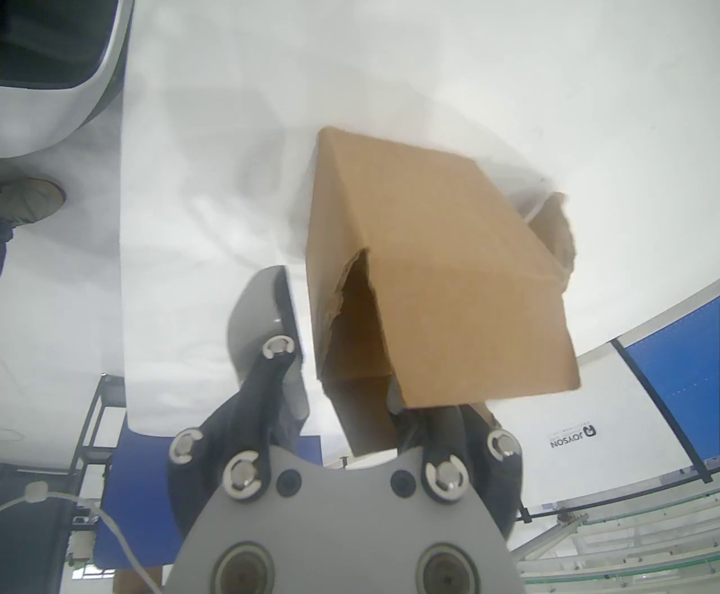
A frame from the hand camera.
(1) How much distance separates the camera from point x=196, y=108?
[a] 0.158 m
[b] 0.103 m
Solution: [b]
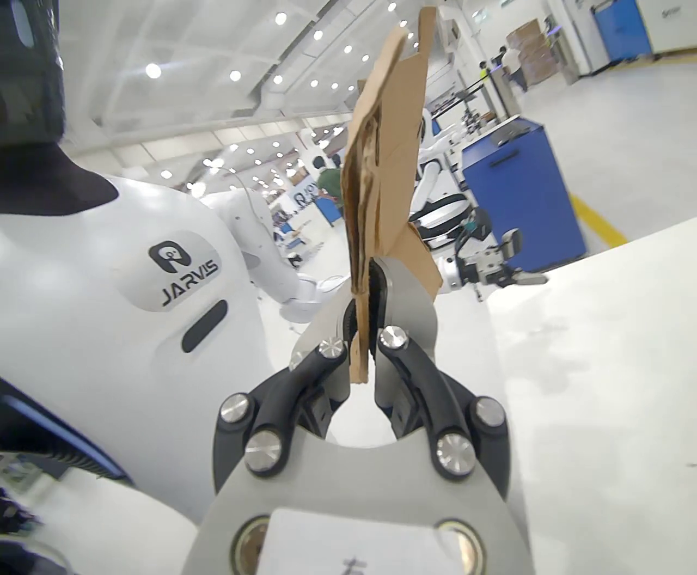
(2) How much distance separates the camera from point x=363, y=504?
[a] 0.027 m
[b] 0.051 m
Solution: [b]
